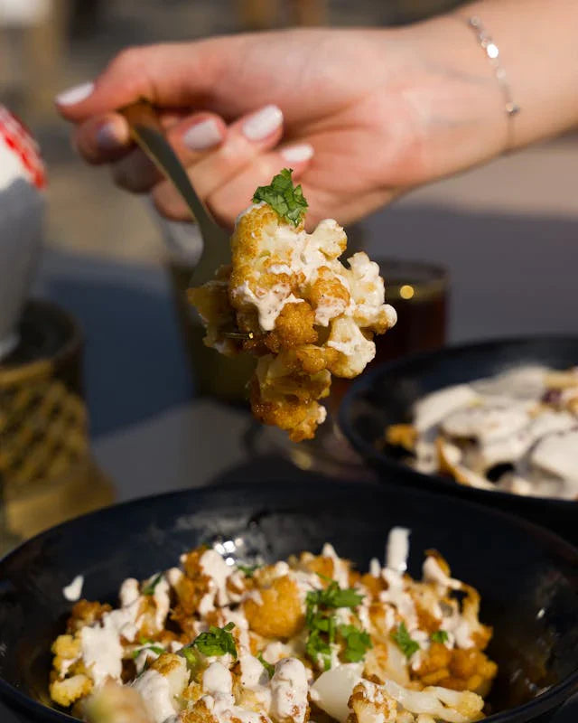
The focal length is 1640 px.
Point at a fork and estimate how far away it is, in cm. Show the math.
Position in the image: (185, 189)
Opposite edges: (136, 102), (250, 337)
Span in pixels = √((250 − 136)² + (337 − 102)²) = 261 px
Actual span ≈ 9.7 cm
Distance = focal length × actual span / span in pixels = 1640 × 9.7 / 261 = 61.0 cm
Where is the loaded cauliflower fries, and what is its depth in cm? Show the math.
Position in the image: (292, 307)
Opposite edges: (275, 177), (311, 437)
Span in pixels = √((311 − 275)² + (437 − 177)²) = 262 px
Actual span ≈ 7.8 cm
Distance = focal length × actual span / span in pixels = 1640 × 7.8 / 262 = 48.8 cm
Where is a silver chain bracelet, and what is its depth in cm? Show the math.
Position in the image: (498, 73)
Opposite edges: (476, 15), (512, 147)
Span in pixels = √((512 − 476)² + (147 − 15)²) = 137 px
Actual span ≈ 6.0 cm
Distance = focal length × actual span / span in pixels = 1640 × 6.0 / 137 = 71.8 cm
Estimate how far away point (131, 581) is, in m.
0.53
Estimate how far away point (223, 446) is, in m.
0.73
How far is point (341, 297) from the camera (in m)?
0.48
